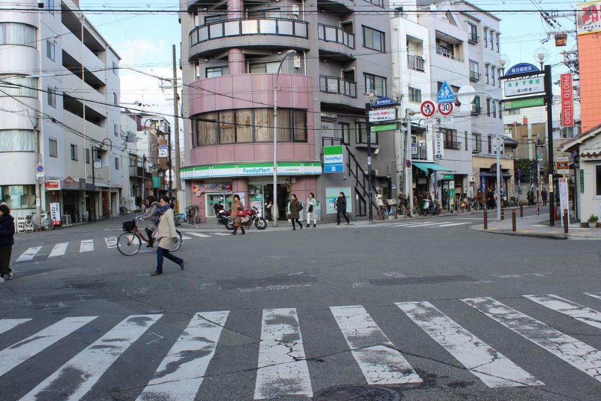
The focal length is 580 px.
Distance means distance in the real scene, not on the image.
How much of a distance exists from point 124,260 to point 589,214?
18718 mm

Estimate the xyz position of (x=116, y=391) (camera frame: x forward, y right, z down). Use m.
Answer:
(5.06, -1.61, 1.67)

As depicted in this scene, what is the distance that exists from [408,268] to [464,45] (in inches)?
1732

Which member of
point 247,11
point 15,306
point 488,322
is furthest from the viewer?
point 247,11

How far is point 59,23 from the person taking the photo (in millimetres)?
41062

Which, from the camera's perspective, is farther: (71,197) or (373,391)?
(71,197)

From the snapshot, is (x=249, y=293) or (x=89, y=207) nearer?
(x=249, y=293)

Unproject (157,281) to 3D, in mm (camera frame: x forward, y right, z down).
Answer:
(11930, -2944, 1662)

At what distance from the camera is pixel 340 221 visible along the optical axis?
35.3 metres

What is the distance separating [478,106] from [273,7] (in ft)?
85.1

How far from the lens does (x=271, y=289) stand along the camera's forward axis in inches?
412

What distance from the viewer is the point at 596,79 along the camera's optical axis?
2618 centimetres

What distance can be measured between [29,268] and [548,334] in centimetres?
1344

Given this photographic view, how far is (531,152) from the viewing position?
236ft

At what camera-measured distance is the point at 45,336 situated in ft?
24.0

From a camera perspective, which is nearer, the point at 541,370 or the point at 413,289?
the point at 541,370

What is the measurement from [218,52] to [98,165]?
1864cm

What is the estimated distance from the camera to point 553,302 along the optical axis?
8422 millimetres

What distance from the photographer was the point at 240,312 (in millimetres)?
8508

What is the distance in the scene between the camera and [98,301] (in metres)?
9.91

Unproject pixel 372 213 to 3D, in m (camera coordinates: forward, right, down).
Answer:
(37.23, 4.67, 0.82)

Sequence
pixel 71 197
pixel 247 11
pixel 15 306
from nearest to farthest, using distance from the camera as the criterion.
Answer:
pixel 15 306 < pixel 247 11 < pixel 71 197

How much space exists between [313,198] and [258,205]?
5011 mm
